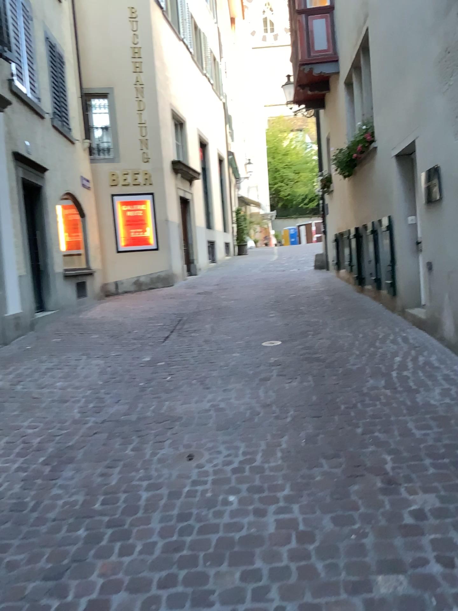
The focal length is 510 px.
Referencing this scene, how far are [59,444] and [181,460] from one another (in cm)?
91

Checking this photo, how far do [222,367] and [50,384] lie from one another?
5.07 ft

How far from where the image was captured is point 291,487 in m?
2.48

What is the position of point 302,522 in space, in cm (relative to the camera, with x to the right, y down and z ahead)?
(32, 96, 217)

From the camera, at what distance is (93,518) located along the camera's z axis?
7.85 feet

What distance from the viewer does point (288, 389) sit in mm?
3967

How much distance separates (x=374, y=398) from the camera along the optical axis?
356 centimetres

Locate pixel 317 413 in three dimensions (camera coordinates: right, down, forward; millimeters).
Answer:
(603, 770, 3416)

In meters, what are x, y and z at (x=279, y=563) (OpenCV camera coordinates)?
(0.19, 1.01, 1.93)

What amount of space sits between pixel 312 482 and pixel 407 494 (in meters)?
0.45

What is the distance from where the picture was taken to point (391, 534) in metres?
2.04

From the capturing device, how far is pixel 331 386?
3906 millimetres

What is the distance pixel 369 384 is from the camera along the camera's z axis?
12.7 feet

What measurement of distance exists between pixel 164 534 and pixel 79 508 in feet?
1.80

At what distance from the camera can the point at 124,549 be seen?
83.7 inches

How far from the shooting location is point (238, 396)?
3928 millimetres

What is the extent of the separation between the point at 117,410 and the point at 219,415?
82 centimetres
